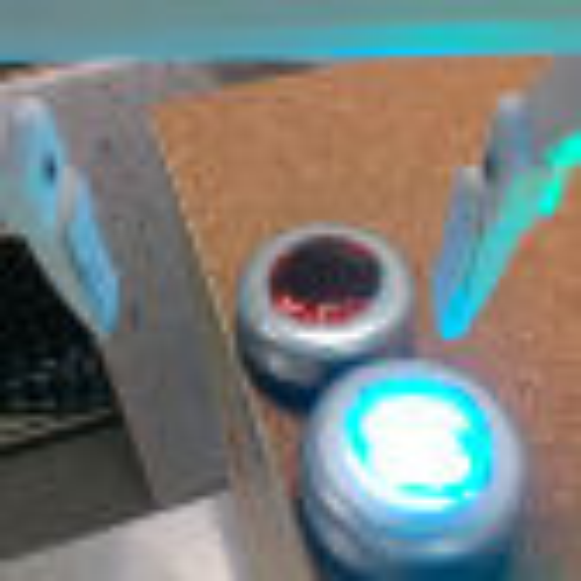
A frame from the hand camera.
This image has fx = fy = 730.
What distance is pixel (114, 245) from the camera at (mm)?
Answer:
1199
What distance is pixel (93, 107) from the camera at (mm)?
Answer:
1054
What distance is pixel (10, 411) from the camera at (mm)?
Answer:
1816
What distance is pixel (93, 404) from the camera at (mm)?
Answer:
1859
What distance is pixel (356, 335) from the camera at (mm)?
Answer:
252
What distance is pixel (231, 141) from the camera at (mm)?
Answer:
403
